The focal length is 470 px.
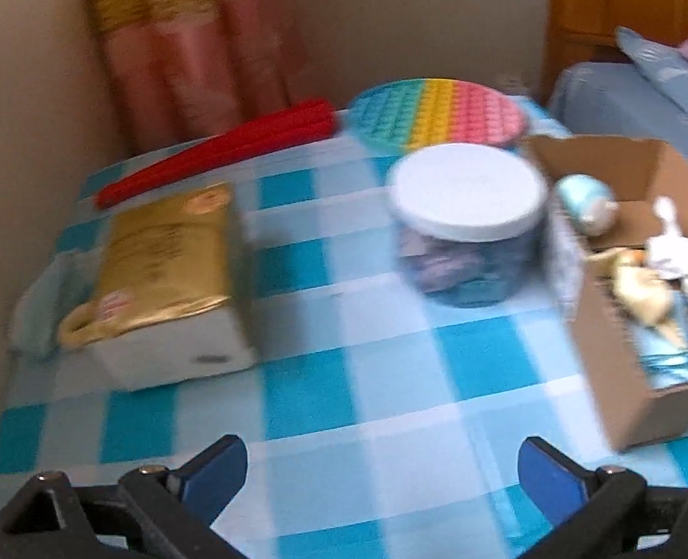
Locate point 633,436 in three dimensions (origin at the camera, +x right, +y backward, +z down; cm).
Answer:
(15.0, -20.3, 7.9)

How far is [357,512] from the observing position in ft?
0.72

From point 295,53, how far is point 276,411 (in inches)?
37.76

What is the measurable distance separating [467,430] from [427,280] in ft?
0.35

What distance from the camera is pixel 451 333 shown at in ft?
0.98

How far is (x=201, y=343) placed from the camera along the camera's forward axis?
27.1 cm

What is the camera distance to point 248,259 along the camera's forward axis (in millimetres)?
366

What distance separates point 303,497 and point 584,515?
190 mm

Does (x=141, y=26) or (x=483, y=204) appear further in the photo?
(x=141, y=26)

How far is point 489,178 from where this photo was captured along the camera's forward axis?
0.30 meters

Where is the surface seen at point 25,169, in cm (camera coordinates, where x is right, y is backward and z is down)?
(-32.1, -38.8, -11.8)

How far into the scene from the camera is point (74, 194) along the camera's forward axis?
1.614 feet

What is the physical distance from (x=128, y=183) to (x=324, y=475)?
1.290ft

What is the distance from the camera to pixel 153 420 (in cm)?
27.5

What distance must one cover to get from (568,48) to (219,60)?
0.88m

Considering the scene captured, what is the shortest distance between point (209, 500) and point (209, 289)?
0.557ft

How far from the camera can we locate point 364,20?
3.569ft

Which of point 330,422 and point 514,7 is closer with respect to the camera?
point 330,422

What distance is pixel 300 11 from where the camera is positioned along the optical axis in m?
1.05

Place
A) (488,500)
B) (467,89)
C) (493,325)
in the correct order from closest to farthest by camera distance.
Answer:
1. (488,500)
2. (493,325)
3. (467,89)

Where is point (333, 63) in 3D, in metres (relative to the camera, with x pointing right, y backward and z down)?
(-0.037, -1.161, -0.573)

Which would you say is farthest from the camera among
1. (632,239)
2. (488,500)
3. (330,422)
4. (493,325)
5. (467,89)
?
(467,89)
